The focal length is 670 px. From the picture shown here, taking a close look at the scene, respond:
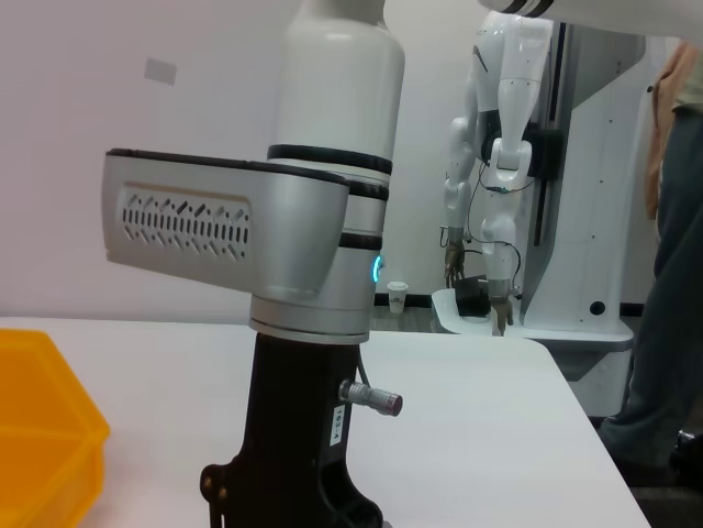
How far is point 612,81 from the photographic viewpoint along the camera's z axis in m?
1.81

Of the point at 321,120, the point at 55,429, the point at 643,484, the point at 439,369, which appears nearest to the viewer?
the point at 321,120

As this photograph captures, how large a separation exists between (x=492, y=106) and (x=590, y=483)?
1.55 m

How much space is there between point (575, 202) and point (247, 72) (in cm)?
144.7

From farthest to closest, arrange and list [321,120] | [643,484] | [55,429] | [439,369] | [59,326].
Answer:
[643,484], [59,326], [439,369], [55,429], [321,120]

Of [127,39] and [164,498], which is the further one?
[127,39]

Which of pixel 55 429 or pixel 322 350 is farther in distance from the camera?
pixel 55 429

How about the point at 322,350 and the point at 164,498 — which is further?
the point at 164,498

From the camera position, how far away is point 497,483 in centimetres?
46.1

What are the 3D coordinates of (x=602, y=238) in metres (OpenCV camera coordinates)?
(0.740, -0.082, 1.924)

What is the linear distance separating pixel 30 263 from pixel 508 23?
1.38 metres

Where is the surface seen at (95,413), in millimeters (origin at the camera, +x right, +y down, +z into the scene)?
(-146, 86, 398)

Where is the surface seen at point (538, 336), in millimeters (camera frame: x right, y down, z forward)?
(563, 200, 1936)

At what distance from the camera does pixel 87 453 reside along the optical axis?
380mm

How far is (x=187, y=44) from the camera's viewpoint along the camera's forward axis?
65.1cm

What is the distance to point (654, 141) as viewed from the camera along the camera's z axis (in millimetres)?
2164

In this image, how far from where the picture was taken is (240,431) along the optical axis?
51.6 centimetres

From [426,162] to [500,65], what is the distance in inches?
31.37

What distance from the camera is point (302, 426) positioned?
0.936 ft

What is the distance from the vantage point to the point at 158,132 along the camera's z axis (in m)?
0.68

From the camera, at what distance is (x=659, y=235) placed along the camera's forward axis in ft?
5.15

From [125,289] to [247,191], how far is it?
20.04 inches

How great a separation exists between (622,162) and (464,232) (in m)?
0.59
